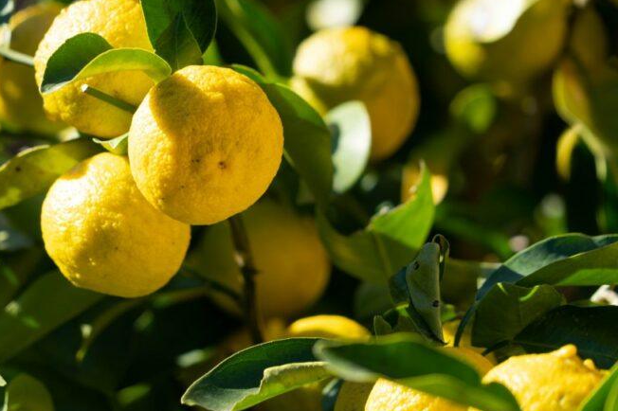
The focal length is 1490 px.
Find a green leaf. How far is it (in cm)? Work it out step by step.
Pixel: (421, 372)
Edges: (318, 344), (516, 402)
Span in the image = sqrt((516 - 318)**2 + (402 - 344)**2) = 206 px
Real span ~ 8.0 cm
Distance from the camera = focal length * real span / span in the image = 1490 * 8.0 / 206 = 57.9 cm
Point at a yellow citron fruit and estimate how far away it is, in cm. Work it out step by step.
Pixel: (204, 145)
Edges: (166, 213), (244, 77)
Span in the image = sqrt((244 - 166)**2 + (213 - 77)**2) = 157 px
Real span ~ 7.0 cm
Distance from the camera = focal length * real span / span in the image = 1490 * 7.0 / 157 = 66.4 cm
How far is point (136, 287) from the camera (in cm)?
71.5
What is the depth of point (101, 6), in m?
0.731
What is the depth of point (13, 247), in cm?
85.0
